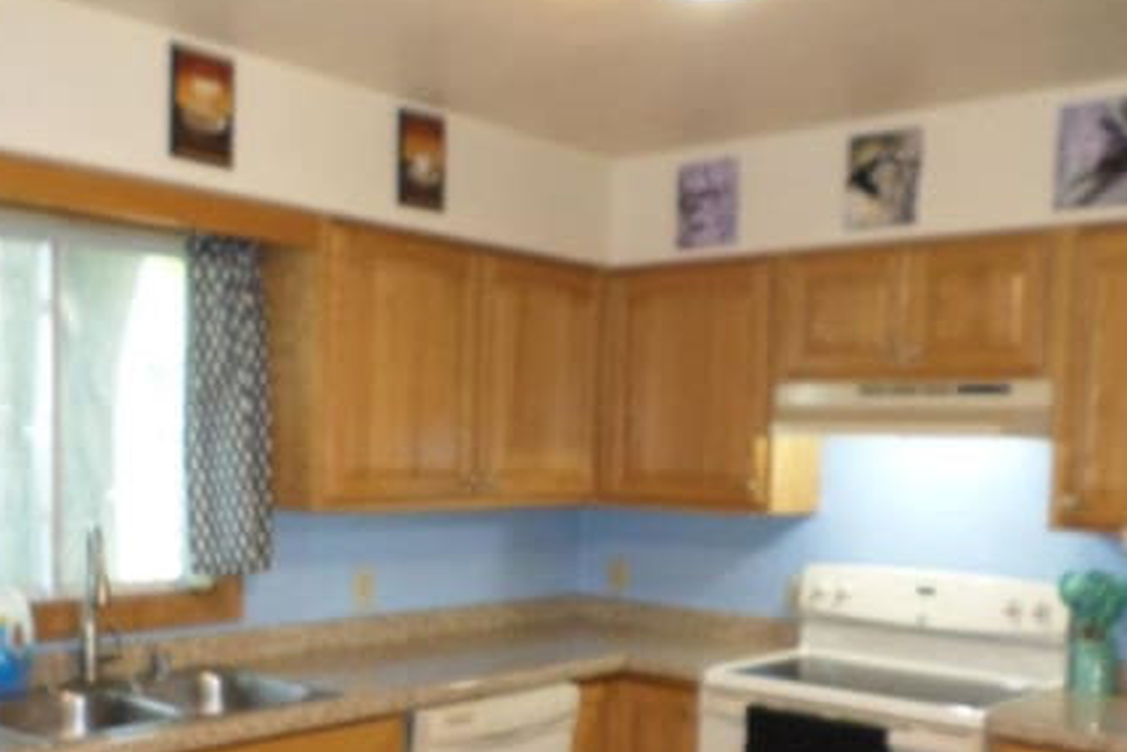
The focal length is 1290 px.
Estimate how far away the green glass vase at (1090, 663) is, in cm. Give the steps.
Edges: (1093, 637), (1093, 697)
Physical size ≈ 15.5 cm
Size in the image = 697 − 637 = 60 px
Distance = focal length × physical size ÷ size in the image = 1290 × 15.5 ÷ 60 = 333.2 cm
